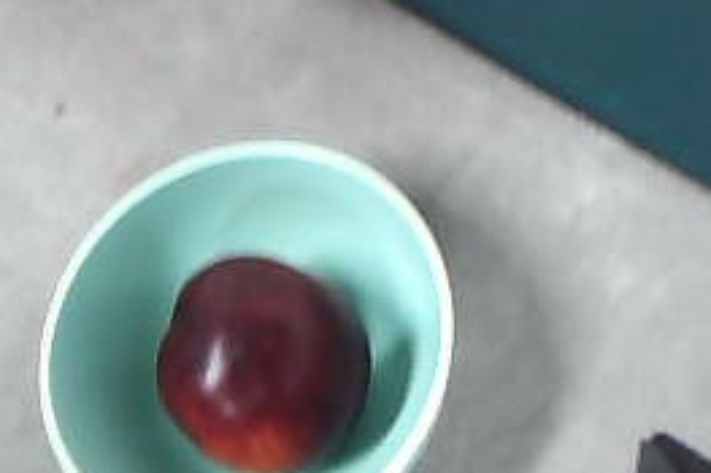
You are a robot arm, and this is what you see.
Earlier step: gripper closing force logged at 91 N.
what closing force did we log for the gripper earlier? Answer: The logged gripper closing force was 91 N.
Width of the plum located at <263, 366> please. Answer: 0.062 m.
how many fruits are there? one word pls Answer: One
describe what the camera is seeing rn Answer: A dark red, round fruit sits in a mint green container on a grey surface, with a dark teal area in the top right corner and a bit of something dark at the bottom right.
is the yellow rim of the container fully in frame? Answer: The rim is whitish, and it's cut off at the bottom.
